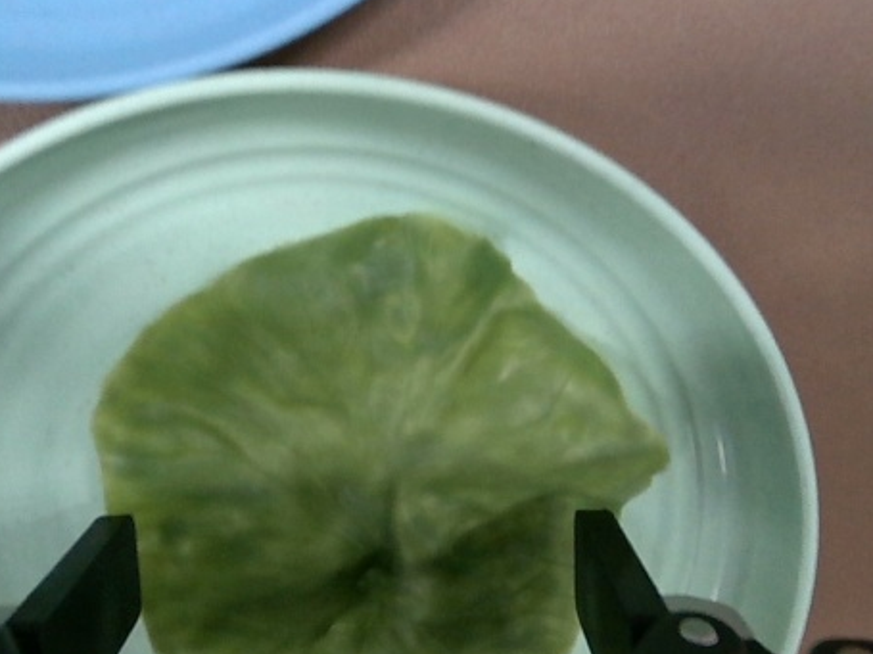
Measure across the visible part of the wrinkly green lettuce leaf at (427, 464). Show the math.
Real size: about 10.1 cm
Edges: (140, 559), (625, 400)
Size in the image = sqrt((625 - 140)^2 + (559 - 400)^2) = 510 px
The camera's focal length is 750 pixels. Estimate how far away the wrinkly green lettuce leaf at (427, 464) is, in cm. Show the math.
Depth = focal length * real size / size in the image = 750 * 10.1 / 510 = 14.9 cm
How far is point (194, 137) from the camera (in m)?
0.130
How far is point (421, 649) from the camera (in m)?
0.149
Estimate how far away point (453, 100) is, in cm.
12.3
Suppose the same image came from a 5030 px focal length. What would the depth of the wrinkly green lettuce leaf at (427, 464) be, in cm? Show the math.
Depth = focal length * real size / size in the image = 5030 * 10.1 / 510 = 99.6 cm
